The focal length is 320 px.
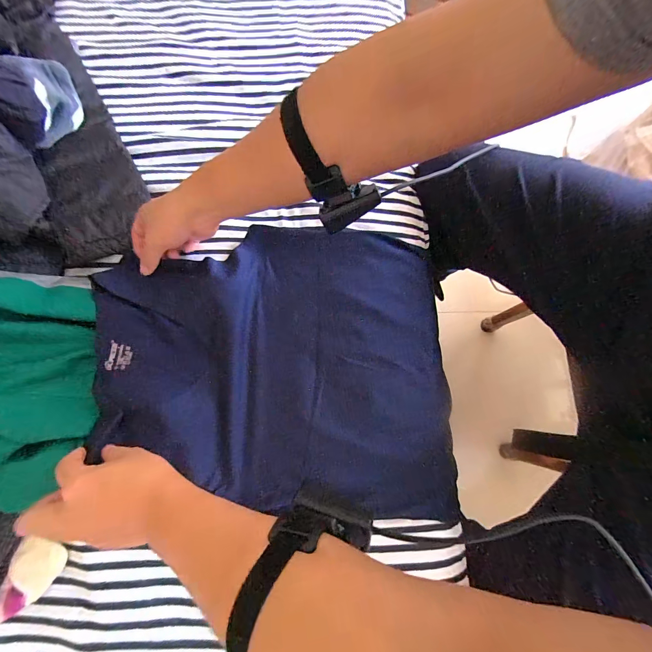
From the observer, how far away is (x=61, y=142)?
47.7cm

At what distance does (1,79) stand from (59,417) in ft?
1.408

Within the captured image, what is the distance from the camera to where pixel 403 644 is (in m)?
0.152

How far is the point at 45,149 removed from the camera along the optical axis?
45.9 cm

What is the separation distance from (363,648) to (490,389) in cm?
92.1

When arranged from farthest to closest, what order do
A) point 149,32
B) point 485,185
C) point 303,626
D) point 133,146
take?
point 149,32
point 133,146
point 485,185
point 303,626

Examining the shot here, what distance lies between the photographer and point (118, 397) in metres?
0.384

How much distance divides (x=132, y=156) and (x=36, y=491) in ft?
1.558

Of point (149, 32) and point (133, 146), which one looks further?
point (149, 32)

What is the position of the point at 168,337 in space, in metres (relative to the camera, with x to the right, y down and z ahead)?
(-0.213, 0.016, 0.428)

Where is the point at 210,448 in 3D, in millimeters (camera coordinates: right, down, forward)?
(-147, 155, 401)

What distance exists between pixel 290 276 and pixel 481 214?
0.297m

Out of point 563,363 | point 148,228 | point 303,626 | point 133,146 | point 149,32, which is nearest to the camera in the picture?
point 303,626

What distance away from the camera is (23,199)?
0.420 meters

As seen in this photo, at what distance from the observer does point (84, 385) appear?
1.248ft

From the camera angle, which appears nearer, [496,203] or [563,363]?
[496,203]

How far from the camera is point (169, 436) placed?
394 millimetres

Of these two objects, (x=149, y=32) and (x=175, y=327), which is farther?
(x=149, y=32)

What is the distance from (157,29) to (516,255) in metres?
0.733

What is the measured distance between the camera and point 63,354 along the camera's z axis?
1.242ft

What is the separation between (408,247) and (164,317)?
363 mm

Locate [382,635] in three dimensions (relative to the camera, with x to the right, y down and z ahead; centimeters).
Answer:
(2.8, 15.3, 15.6)

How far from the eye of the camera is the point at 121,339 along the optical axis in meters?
0.407
